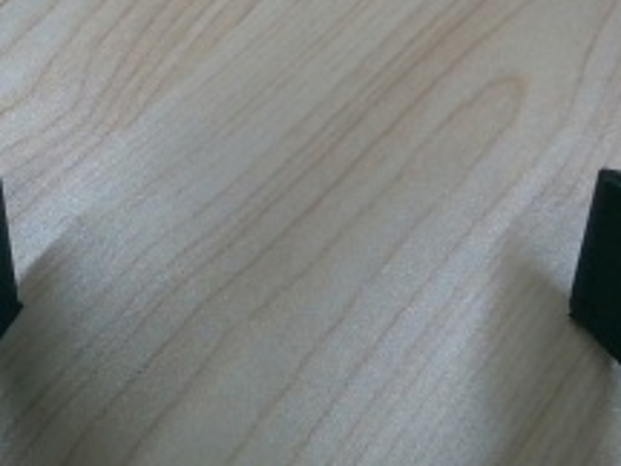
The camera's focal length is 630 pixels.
How much distance separates the camera from the spot at pixel (507,297)?
A. 10.4cm B. 47.1cm C. 4.9cm D. 22.1cm
-> A. 10.4cm
Give me the range from the camera to the spot at pixel (507,107).
A. 21.9cm B. 11.7cm
-> B. 11.7cm
dist the spot at pixel (544,306) to the spot at pixel (507,107)?
A. 9.3cm B. 5.8cm C. 14.8cm D. 3.7cm
-> D. 3.7cm
the depth at the spot at pixel (291,352)?
A. 9.7cm B. 4.6cm C. 20.3cm
-> A. 9.7cm
